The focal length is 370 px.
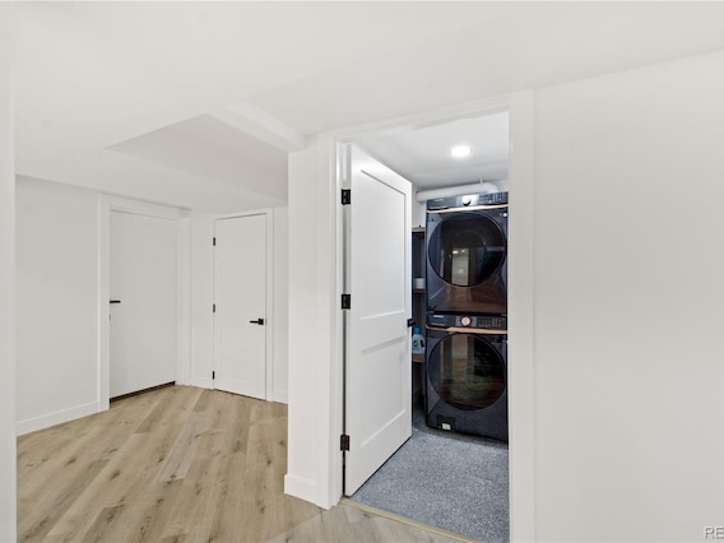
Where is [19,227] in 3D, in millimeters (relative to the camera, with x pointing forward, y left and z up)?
(2907, 2595, 334)

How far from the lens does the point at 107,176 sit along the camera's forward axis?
104 inches

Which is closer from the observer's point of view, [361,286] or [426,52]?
[426,52]

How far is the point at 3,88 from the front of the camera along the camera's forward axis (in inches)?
20.8

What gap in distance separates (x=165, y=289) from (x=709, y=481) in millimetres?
4403

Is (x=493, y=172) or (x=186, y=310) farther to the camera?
(x=186, y=310)

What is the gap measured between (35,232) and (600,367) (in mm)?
3894

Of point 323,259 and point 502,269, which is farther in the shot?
point 502,269

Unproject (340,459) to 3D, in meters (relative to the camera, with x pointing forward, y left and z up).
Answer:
(1.99, 0.11, -1.02)

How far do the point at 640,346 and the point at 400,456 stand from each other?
1707 millimetres

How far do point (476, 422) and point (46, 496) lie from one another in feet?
8.63

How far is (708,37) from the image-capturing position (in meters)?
1.10

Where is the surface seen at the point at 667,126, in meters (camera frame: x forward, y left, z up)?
(1.23, -1.07, 0.51)

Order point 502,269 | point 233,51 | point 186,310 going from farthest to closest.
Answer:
point 186,310
point 502,269
point 233,51

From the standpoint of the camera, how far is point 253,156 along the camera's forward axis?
2.53m

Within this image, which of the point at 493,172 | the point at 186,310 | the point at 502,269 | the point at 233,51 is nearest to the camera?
the point at 233,51

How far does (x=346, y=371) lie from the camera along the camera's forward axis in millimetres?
2024

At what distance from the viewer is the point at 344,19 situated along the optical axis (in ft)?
3.28

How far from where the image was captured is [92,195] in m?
3.33

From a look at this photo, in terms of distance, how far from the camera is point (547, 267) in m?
1.40

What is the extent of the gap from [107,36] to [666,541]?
7.88 feet

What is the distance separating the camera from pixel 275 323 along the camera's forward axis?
3661 mm

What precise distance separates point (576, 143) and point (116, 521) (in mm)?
2713
